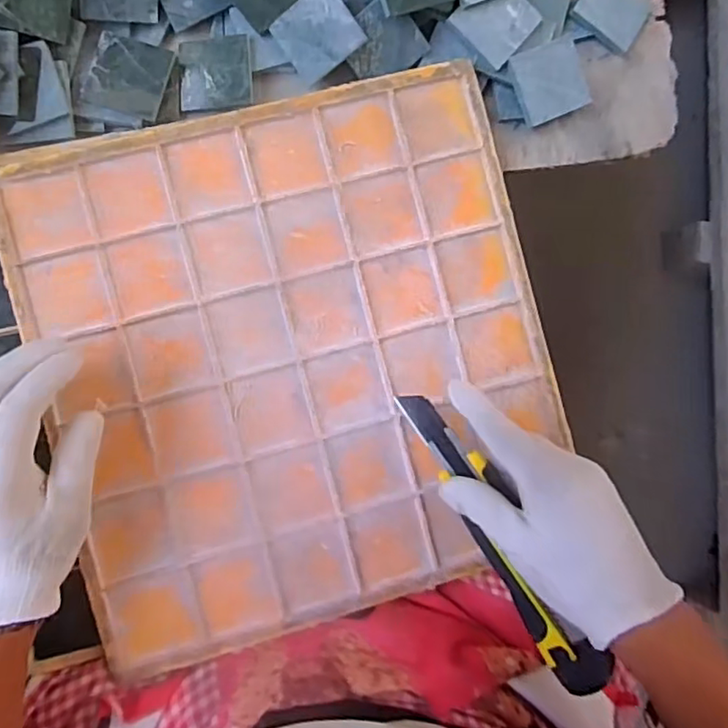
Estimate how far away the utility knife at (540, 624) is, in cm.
34.1
